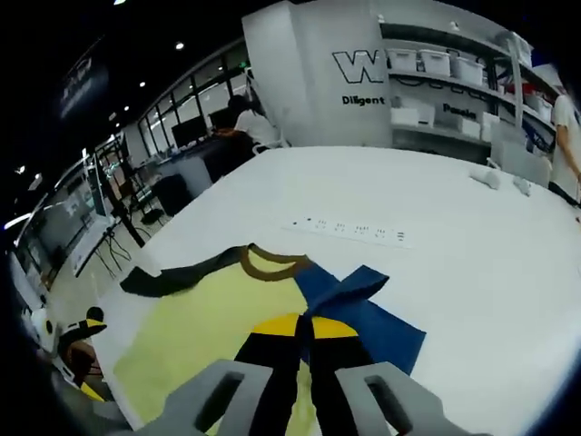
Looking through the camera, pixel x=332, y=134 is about 232.7 cm away.
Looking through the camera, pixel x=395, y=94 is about 167.2 cm away.
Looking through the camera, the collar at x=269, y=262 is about 34.5 cm away.
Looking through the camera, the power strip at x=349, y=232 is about 38.1 cm away.
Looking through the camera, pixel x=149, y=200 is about 316.0 cm away.
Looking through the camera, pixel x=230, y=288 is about 31.3 cm away.
